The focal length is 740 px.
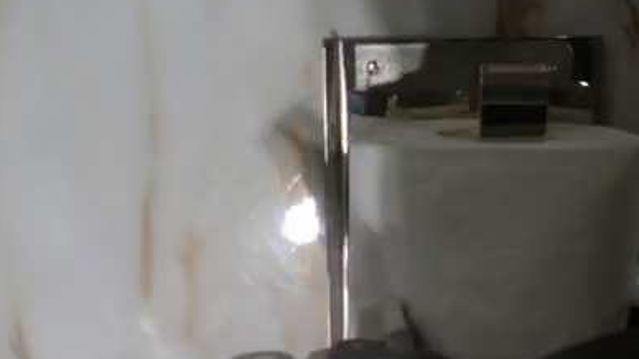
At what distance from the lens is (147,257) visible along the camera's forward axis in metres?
0.312

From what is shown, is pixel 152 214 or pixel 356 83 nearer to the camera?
pixel 356 83

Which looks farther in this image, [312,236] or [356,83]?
[312,236]

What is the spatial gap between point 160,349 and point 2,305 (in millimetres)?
67

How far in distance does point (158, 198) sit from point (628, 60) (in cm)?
19.5

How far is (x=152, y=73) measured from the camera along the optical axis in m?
0.302

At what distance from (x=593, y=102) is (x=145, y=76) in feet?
0.583

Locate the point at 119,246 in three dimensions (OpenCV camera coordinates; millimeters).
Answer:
(-81, 27, 312)

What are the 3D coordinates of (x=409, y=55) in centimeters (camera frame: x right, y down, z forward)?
(3.5, -4.8, 28.5)

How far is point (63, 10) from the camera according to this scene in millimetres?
302

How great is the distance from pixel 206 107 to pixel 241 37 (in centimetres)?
3.1

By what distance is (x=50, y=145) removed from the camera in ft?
1.014

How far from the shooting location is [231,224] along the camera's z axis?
1.007ft

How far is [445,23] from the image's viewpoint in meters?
0.289

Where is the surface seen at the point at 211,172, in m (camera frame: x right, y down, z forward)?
(-0.043, -0.003, 0.305)

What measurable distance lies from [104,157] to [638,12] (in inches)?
8.64

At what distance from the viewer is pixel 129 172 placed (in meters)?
0.308

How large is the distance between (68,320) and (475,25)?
0.669ft

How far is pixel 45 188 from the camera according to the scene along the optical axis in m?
0.311

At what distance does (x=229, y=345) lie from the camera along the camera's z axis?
31.3 cm

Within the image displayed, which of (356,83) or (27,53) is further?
(27,53)
